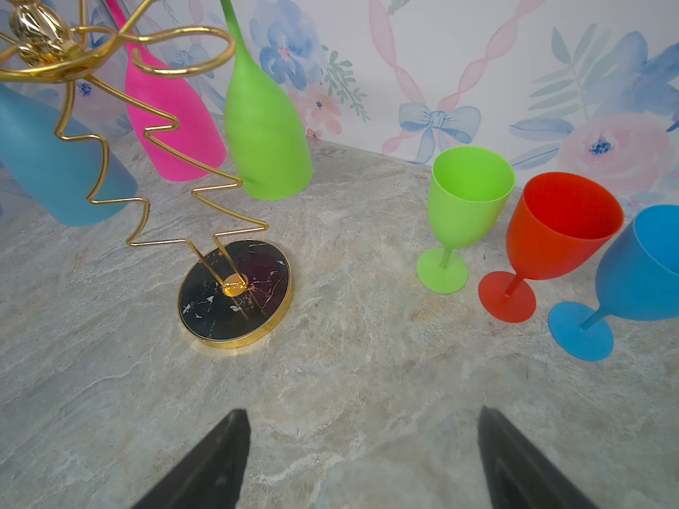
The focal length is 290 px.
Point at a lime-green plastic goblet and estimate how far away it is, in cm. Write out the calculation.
Position in the image: (473, 177)
Edge pixels: (421, 281), (486, 149)
Span in pixels = √((486 - 421)² + (281 - 149)²) = 147 px
Real span ≈ 18.5 cm
Distance from the camera = focal length × real span / span in pixels = 290 × 18.5 / 147 = 36.5 cm
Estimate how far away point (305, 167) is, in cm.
32.0
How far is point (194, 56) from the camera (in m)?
0.631
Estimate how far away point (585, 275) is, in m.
0.416
